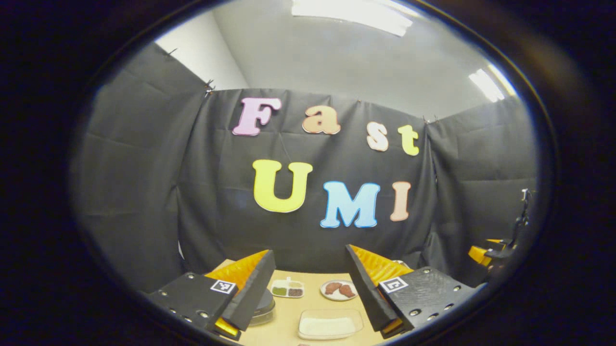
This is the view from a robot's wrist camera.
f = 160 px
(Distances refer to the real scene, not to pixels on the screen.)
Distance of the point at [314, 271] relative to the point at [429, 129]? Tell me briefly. roughly 54.4 in
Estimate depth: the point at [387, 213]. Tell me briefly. It's 36.2 in away.
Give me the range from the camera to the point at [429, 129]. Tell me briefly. 32.1 in, roughly.
